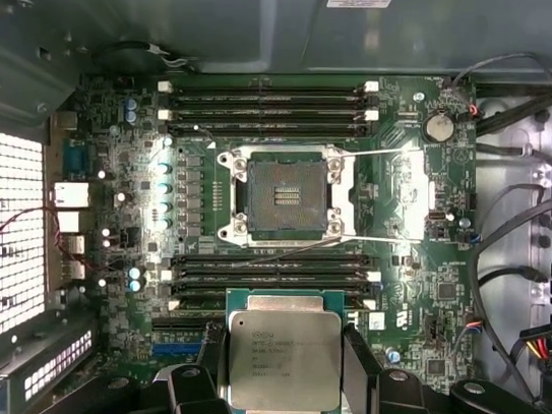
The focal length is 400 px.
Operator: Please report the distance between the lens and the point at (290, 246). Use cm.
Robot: roughly 30.3 cm
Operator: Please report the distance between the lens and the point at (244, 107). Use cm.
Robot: roughly 29.9 cm
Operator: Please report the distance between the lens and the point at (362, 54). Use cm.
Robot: roughly 26.8 cm
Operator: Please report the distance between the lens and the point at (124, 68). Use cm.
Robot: roughly 28.6 cm
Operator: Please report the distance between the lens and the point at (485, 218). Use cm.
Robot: roughly 32.2 cm
